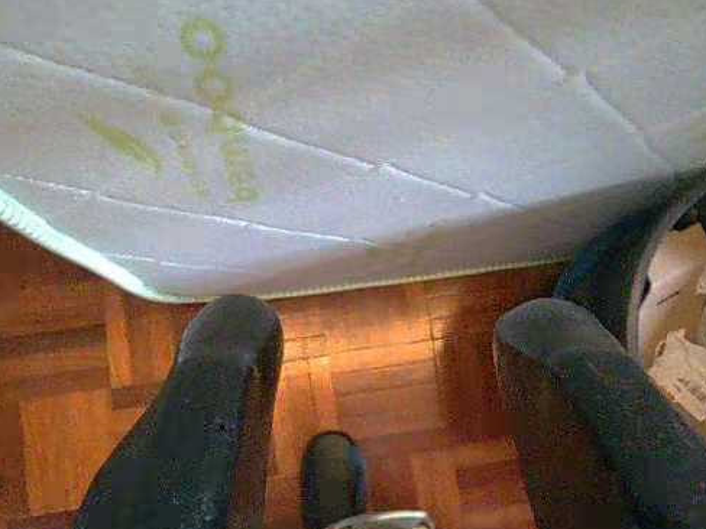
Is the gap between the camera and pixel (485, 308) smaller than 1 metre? yep
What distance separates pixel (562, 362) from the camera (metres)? 0.080 metres
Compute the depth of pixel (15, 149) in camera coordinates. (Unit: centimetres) 23.0 centimetres
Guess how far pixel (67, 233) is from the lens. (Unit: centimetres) 33.6 centimetres
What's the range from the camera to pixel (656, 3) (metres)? 0.195 metres
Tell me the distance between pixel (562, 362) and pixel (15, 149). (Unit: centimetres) 22.9 centimetres
